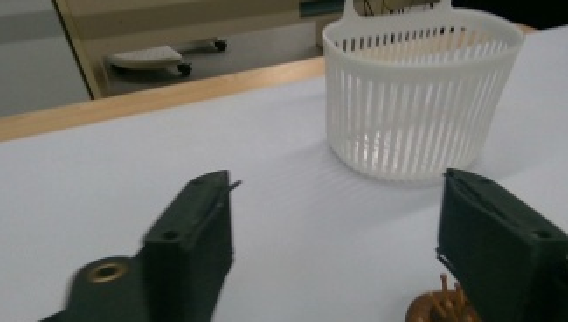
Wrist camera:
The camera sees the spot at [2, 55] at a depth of 46.3 in.
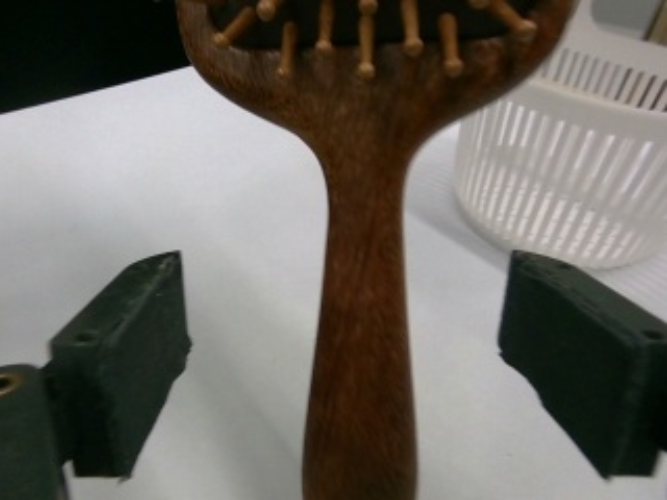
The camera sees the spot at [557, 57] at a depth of 11.5 in.
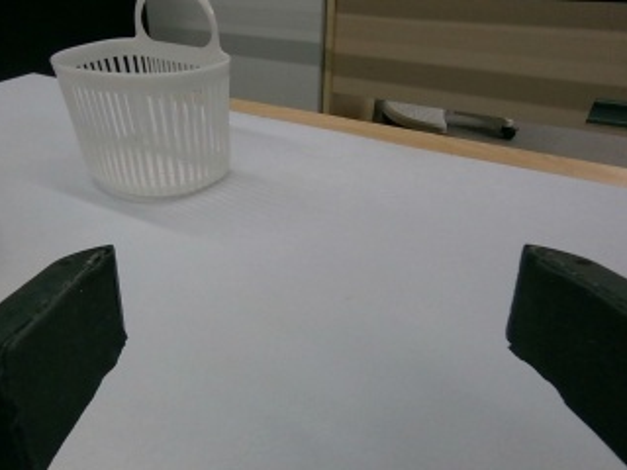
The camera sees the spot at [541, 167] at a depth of 16.7 in.
